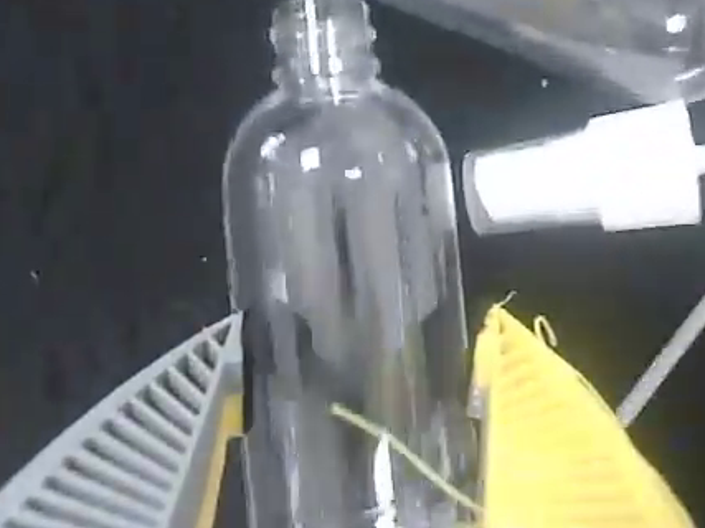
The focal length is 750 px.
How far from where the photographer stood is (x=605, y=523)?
0.086 meters

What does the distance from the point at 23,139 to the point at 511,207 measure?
0.340ft

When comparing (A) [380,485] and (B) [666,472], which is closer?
(A) [380,485]

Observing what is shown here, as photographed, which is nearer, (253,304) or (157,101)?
(253,304)

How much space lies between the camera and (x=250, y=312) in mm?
127

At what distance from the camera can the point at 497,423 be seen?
0.343ft

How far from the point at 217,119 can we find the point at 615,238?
9.0cm

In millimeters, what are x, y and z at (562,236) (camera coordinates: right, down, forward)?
(45, -6, 164)

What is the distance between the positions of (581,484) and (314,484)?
45 mm

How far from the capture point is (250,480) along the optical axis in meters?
0.128

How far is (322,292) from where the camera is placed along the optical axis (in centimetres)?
12.0

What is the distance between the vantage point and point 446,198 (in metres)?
0.129

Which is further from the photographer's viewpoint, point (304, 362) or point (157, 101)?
point (157, 101)

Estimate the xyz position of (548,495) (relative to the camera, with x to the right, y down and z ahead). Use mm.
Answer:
(23, 27, 91)

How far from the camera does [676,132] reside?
14.0 cm

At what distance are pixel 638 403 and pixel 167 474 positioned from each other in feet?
0.354

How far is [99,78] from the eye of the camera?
0.160 meters
